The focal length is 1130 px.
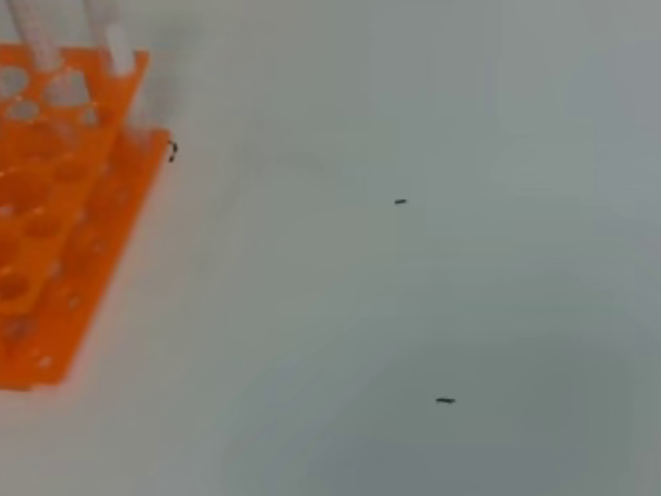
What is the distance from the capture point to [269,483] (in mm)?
447

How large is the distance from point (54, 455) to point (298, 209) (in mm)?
167

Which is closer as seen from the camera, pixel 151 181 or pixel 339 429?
pixel 339 429

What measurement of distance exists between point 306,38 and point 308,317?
0.684 ft

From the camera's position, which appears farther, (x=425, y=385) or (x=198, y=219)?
(x=198, y=219)

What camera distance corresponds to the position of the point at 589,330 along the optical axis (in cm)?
48.8

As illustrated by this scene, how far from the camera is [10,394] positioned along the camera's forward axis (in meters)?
0.489

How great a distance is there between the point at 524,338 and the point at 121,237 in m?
0.192

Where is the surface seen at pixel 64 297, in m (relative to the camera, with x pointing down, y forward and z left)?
(0.022, 0.500, 0.115)

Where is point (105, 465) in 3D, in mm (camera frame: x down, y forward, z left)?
(87, 459, 91)

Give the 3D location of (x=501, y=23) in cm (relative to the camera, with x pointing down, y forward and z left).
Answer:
(-12.7, 65.0, -9.7)

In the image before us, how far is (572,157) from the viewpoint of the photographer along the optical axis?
567mm

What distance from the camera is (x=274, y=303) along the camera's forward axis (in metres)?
0.514

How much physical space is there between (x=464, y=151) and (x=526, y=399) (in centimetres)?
15.8

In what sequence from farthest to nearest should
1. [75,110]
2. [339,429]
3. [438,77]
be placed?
[438,77] > [75,110] > [339,429]

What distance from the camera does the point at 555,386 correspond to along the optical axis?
18.47 inches

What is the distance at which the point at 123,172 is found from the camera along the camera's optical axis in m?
0.557

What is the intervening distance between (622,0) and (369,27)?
0.480 ft

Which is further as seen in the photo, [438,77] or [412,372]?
[438,77]

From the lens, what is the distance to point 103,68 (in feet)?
1.788

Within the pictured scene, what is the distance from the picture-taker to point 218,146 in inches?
23.31

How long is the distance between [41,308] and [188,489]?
0.350ft

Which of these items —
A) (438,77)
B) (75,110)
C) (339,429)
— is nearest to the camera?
(339,429)
